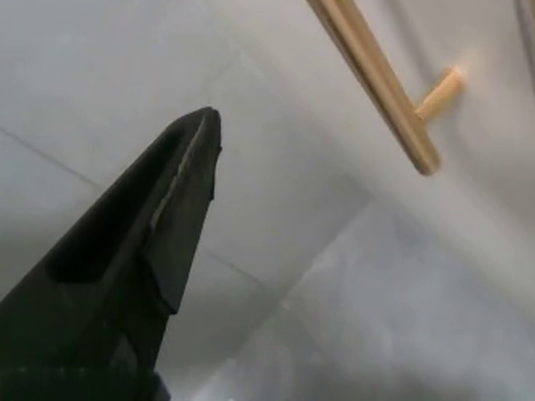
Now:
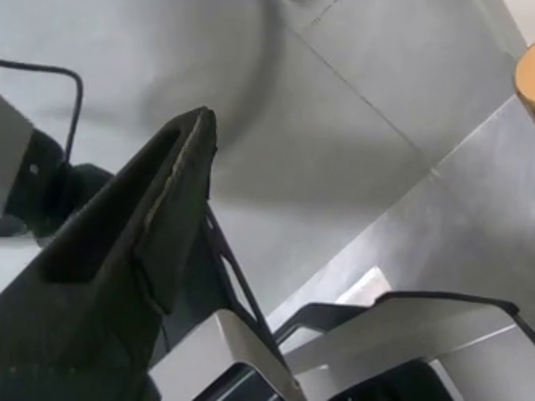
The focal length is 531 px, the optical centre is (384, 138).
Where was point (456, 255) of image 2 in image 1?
[312, 399]
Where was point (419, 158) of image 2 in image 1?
[265, 292]
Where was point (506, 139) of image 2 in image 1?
[355, 261]
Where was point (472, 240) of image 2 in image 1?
[328, 380]
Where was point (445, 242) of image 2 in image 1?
[299, 385]
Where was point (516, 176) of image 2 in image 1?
[368, 302]
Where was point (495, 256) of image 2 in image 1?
[352, 396]
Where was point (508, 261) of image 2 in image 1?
out of view
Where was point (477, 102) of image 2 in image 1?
[321, 227]
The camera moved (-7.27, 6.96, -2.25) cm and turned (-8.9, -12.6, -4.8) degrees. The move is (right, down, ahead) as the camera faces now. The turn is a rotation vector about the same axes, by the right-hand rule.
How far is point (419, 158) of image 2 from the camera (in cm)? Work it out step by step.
Match in image 1: (265, 292)
Lens distortion: small
With the camera's turn undone = (265, 292) rotated by (8.9, 12.6, 4.8) degrees = (377, 198)
Parallax in x = 377 - 419 = -42 px
Pixels from centre = 377 - 384 = -7 px
Depth = (focal length * move right - pixels from centre * move ahead) / parallax = (531 * (-7.27) - (-7) * (-2.25)) / (-42) = (-3860.37 - 15.75) / (-42) = -3876.12 / (-42) = 92.3 cm
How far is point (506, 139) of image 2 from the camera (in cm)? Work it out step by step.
Match in image 1: (355, 261)
Lens distortion: small
With the camera's turn undone = (355, 261) rotated by (8.9, 12.6, 4.8) degrees = (465, 179)
Parallax in x = 465 - 506 = -41 px
Pixels from centre = 465 - 384 = 81 px
Depth = (focal length * move right - pixels from centre * move ahead) / parallax = (531 * (-7.27) - 81 * (-2.25)) / (-41) = (-3860.37 - (-182.25)) / (-41) = -3678.12 / (-41) = 89.7 cm
